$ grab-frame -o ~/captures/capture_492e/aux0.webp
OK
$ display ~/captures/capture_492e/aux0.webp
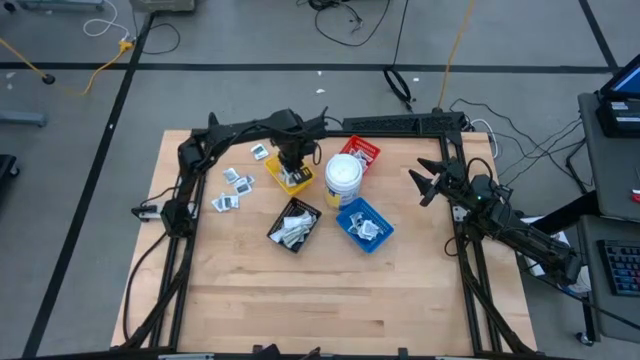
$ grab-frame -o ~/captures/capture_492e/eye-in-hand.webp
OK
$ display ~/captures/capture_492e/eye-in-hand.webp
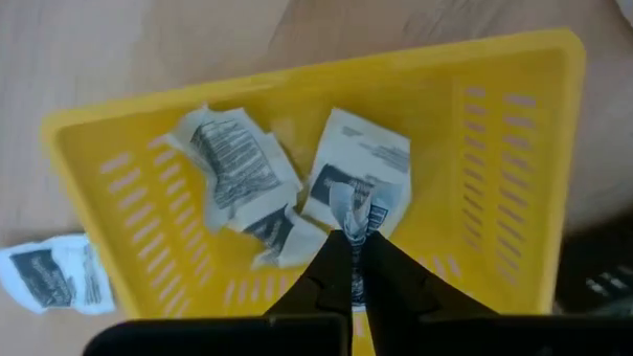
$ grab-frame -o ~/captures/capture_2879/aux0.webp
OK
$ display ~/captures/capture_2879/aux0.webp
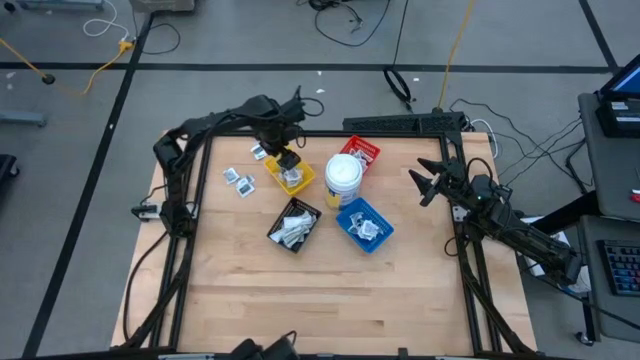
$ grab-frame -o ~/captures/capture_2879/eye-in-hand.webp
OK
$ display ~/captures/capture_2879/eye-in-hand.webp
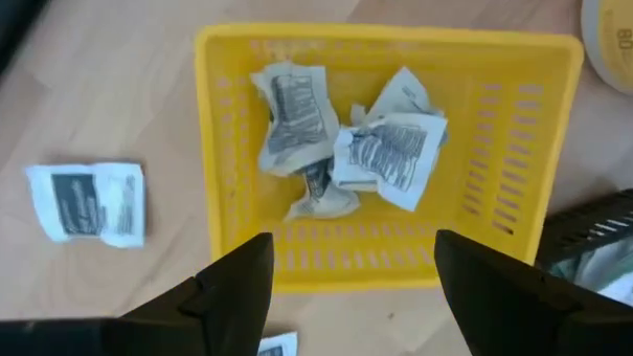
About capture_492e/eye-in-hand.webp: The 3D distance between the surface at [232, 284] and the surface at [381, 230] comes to 0.081m.
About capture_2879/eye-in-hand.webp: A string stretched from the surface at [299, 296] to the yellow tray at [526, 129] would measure 0.162m.
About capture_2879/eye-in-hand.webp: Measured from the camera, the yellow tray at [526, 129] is 0.157m away.
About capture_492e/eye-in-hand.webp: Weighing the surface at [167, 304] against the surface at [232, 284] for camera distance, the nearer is the surface at [167, 304].
